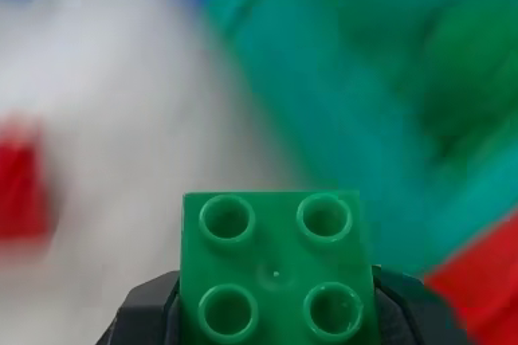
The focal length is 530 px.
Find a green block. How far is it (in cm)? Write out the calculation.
Location: (277, 291)
Endpoints: (179, 283), (372, 283)
Span in the image = 372 − 179 = 193 px
True span ≈ 3.2 cm
Depth = focal length × true span / span in the image = 530 × 3.2 / 193 = 8.8 cm
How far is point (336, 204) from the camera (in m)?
0.093
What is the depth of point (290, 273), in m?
0.088
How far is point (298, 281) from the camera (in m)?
0.087
